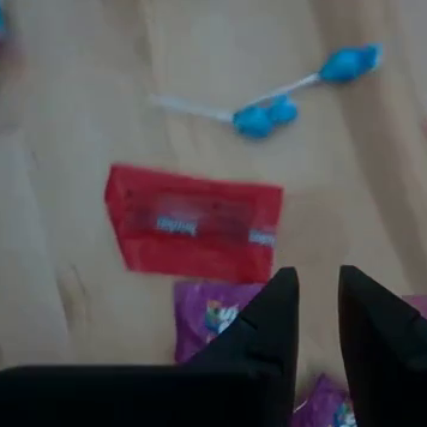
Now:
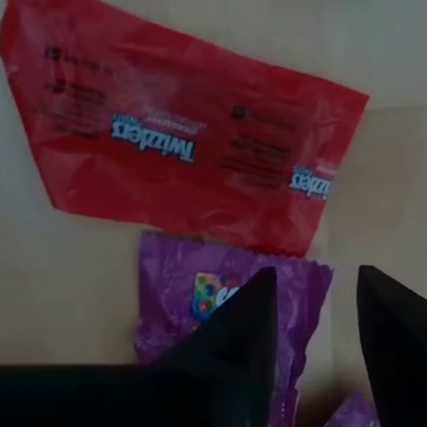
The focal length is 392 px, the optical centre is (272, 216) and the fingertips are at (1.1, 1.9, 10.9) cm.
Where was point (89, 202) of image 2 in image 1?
[146, 264]
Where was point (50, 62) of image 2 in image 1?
[127, 198]
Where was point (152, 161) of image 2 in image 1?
[176, 238]
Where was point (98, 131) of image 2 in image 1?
[149, 227]
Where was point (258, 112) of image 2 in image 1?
[226, 205]
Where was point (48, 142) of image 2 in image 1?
[126, 235]
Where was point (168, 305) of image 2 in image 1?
[192, 323]
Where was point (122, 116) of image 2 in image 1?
[161, 218]
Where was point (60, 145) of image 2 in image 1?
[131, 236]
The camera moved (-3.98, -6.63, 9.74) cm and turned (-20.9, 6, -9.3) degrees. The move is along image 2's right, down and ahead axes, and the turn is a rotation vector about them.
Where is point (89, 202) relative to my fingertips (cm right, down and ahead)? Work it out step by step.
In image 1: (146, 264)
Lens distortion: small
With the camera's turn undone = (146, 264) rotated by (20.9, -6, 9.3) degrees = (99, 92)
Disparity in y = 92 - 202 = -110 px
Pixels from centre = 92 - 216 = -124 px
Depth = (focal length * move down - pixels from centre * move ahead) / disparity = (392 * (-6.63) - (-124) * 9.74) / (-110) = (-2598.96 - (-1207.76)) / (-110) = -1391.2 / (-110) = 12.6 cm
Right of the camera = (x - centre x) * depth / focal length = (89 - 272) * 12.6 / 392 = -5.9 cm
Down from the camera = (y - centre y) * depth / focal length = (202 - 216) * 12.6 / 392 = -0.5 cm
From the fingertips = (right, down, depth) - fingertips = (-5.9, -0.5, 12.6) - (1.1, 1.9, 10.9) = (-7.0, -2.4, 1.7) cm
Is that point where the fingertips would close? no
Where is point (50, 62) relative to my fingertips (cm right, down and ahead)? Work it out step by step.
In image 1: (127, 198)
Lens distortion: small
With the camera's turn undone = (127, 198) rotated by (20.9, -6, 9.3) degrees = (78, 9)
Disparity in y = 9 - 62 = -53 px
Pixels from centre = 9 - 216 = -207 px
Depth = (focal length * move down - pixels from centre * move ahead) / disparity = (392 * (-6.63) - (-207) * 9.74) / (-53) = (-2598.96 - (-2016.18)) / (-53) = -582.78 / (-53) = 11.0 cm
Right of the camera = (x - centre x) * depth / focal length = (50 - 272) * 11.0 / 392 = -6.2 cm
Down from the camera = (y - centre y) * depth / focal length = (62 - 216) * 11.0 / 392 = -4.3 cm
From the fingertips = (right, down, depth) - fingertips = (-6.2, -4.3, 11.0) - (1.1, 1.9, 10.9) = (-7.3, -6.2, 0.1) cm
Is that point where the fingertips would close? no
